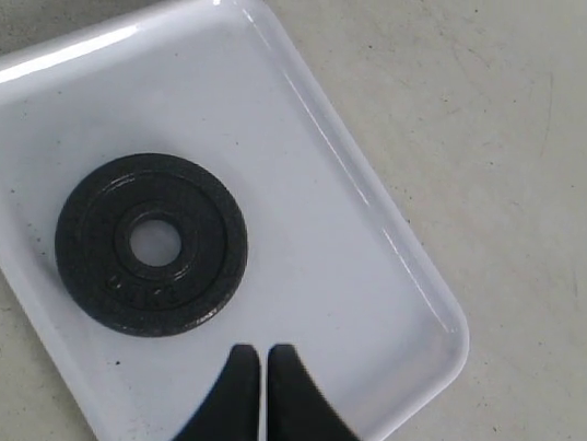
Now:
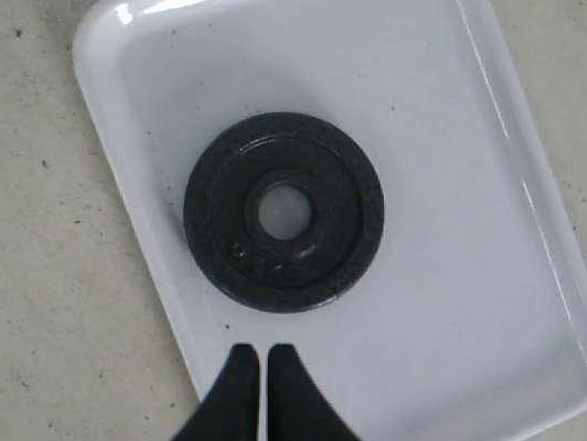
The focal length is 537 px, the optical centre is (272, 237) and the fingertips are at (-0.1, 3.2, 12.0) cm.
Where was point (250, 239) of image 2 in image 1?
[126, 269]
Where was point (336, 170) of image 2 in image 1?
[195, 197]
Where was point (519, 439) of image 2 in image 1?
[410, 415]
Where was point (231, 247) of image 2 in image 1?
[108, 281]
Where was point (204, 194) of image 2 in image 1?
[74, 235]
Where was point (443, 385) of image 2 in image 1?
[332, 377]
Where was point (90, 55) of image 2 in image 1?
out of view
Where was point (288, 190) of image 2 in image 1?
[155, 222]
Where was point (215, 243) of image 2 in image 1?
[92, 278]
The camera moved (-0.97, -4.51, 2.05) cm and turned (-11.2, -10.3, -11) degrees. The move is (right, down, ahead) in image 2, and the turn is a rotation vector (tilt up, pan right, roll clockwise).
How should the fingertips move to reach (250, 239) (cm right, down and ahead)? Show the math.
Match in image 1: (126, 269)
Lens distortion: small
With the camera's turn undone = (126, 269) rotated by (11.2, 10.3, 11) degrees = (231, 146)
Shift in y = 146 − 239 = -93 px
Pixels from centre = 146 − 237 = -91 px
Depth = (focal length × move down − pixels from centre × move ahead) / shift = (537 × (-4.51) − (-91) × 2.05) / (-93) = (-2421.87 − (-186.55)) / (-93) = -2235.32 / (-93) = 24.0 cm
Right of the camera = (x − centre x) × depth / focal length = (250 − 272) × 24.0 / 537 = -1.0 cm
Down from the camera = (y − centre y) × depth / focal length = (239 − 237) × 24.0 / 537 = 0.1 cm
From the fingertips = (right, down, depth) − fingertips = (-1.0, 0.1, 24.0) − (-0.1, 3.2, 12.0) = (-0.9, -3.1, 12.0) cm
Would the fingertips close on that exact spot? no
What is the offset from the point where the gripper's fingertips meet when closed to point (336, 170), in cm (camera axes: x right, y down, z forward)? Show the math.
Match in image 1: (195, 197)
Lens distortion: small
With the camera's turn undone = (195, 197) rotated by (11.2, 10.3, 11) degrees = (310, 84)
Shift in y = 84 − 170 = -86 px
Pixels from centre = 84 − 237 = -153 px
Depth = (focal length × move down − pixels from centre × move ahead) / shift = (537 × (-4.51) − (-153) × 2.05) / (-86) = (-2421.87 − (-313.65)) / (-86) = -2108.22 / (-86) = 24.5 cm
Right of the camera = (x − centre x) × depth / focal length = (336 − 272) × 24.5 / 537 = 2.9 cm
Down from the camera = (y − centre y) × depth / focal length = (170 − 237) × 24.5 / 537 = -3.1 cm
From the fingertips = (right, down, depth) − fingertips = (2.9, -3.1, 24.5) − (-0.1, 3.2, 12.0) = (3.0, -6.3, 12.5) cm
Would the fingertips close on that exact spot? no
